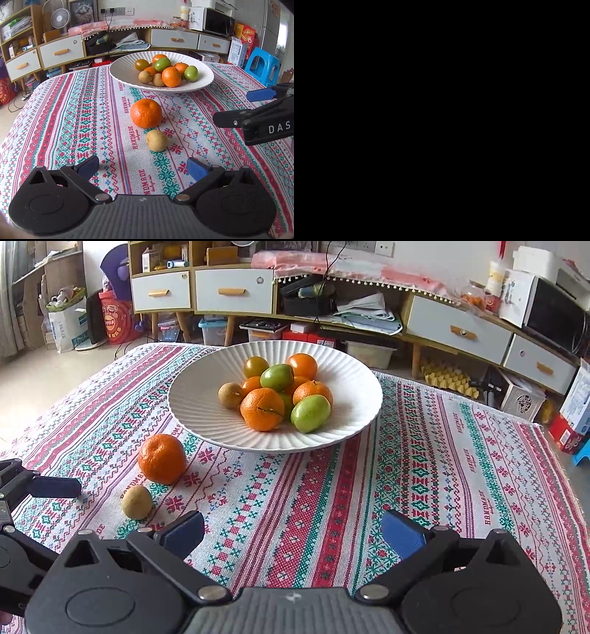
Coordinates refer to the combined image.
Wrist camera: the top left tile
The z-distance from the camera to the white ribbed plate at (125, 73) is 0.259 metres.
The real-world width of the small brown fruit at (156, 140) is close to 0.025 metres.
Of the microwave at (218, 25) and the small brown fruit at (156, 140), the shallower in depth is the small brown fruit.
